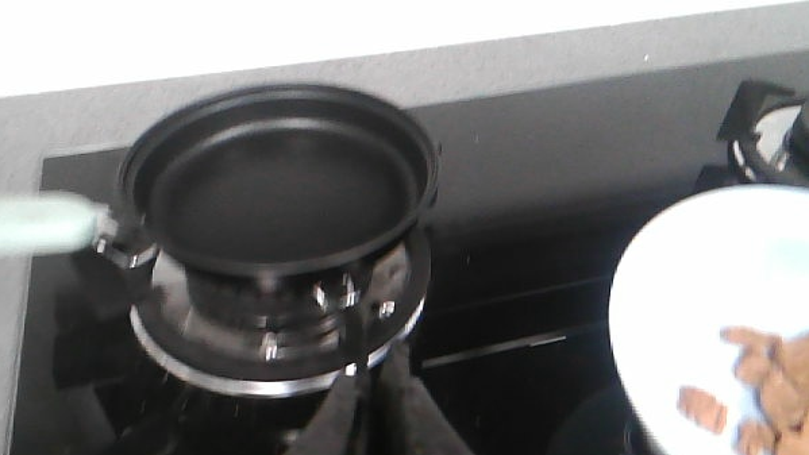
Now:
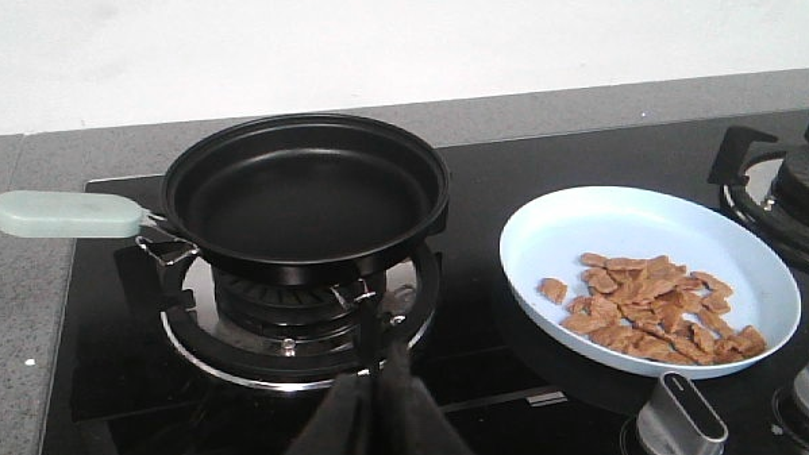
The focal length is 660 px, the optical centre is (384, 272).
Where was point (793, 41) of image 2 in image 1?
out of view
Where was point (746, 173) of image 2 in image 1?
[757, 128]
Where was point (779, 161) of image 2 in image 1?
[794, 112]
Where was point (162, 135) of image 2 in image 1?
[124, 97]
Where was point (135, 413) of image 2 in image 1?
[106, 427]
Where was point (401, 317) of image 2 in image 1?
[390, 309]
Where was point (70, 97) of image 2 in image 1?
[22, 58]
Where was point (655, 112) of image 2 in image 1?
[659, 55]
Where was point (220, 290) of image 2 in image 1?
[193, 288]
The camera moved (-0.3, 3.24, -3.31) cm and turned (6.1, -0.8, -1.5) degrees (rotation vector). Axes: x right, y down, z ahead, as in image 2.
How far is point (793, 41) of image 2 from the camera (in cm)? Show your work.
Match in image 1: out of view, so can't triangulate
Estimated depth ≈ 75.1 cm
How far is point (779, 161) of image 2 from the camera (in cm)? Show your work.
Match in image 1: (794, 112)
Lens distortion: small
Without the rotation = (794, 112) rotated by (-6.1, 0.8, 1.5) degrees = (802, 194)
Disparity in y = 194 − 161 = 33 px
Pixels from centre = 194 − 272 = -78 px
Depth = (focal length × move down − pixels from centre × move ahead) / disparity = (660 × 3.24 − (-78) × (-3.31)) / 33 = (2138.4 − 258.18) / 33 = 1880.22 / 33 = 57.0 cm
